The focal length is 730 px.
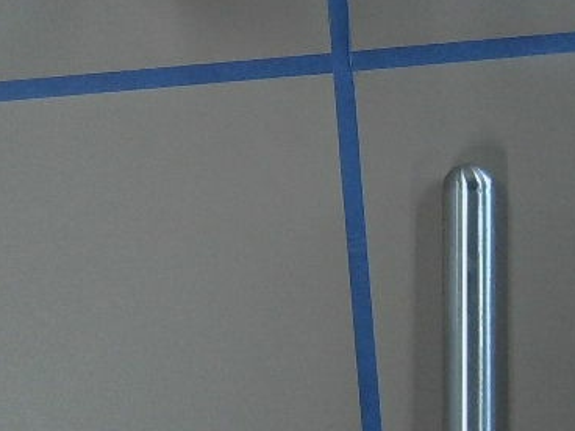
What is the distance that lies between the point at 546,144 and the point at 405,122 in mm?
70

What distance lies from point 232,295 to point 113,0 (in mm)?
156

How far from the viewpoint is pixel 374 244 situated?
361 mm

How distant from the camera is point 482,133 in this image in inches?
14.07

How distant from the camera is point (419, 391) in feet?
1.208

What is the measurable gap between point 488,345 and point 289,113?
14.7 cm

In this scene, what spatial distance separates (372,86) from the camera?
355 millimetres

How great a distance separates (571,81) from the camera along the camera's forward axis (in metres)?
0.356

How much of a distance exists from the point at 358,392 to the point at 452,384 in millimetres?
46

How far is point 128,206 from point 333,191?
101 millimetres

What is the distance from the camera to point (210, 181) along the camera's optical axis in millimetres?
358

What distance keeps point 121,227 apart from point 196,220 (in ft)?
0.122

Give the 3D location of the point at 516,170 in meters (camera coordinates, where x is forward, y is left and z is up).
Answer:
(0.359, -0.112, 0.022)

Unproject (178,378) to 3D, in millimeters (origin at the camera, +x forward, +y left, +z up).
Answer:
(366, 54, -82)

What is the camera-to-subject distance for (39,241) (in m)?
0.359

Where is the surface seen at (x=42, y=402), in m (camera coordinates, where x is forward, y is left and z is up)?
(0.366, 0.123, -0.094)

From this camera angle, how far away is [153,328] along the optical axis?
0.364m

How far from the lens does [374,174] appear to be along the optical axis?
1.176 ft
